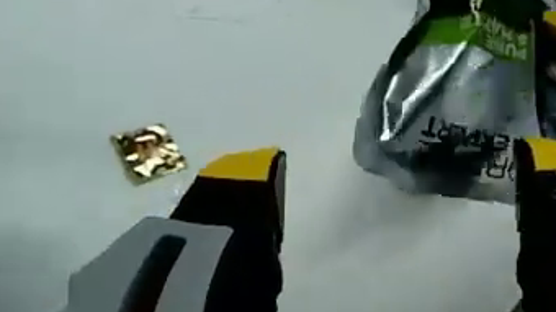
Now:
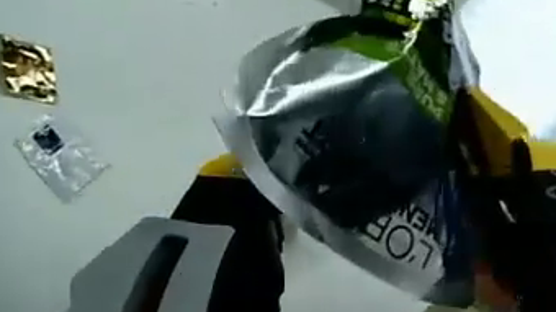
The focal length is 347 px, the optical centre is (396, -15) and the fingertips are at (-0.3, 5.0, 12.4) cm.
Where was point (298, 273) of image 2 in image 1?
[432, 230]
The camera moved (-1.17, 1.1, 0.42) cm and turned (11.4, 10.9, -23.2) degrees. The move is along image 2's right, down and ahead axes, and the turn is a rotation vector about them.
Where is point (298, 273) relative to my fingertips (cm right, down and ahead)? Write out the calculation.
In image 1: (432, 230)
Lens distortion: too large to triangulate
Depth by eye ≈ 23.6 cm
Right of the camera ≈ -9.4 cm
Down from the camera ≈ 27.7 cm
From the fingertips = (right, down, depth) − fingertips = (-9.4, 27.7, 23.6) − (-0.3, 5.0, 12.4) = (-9.1, 22.7, 11.2) cm
Is that point where the fingertips would close? no
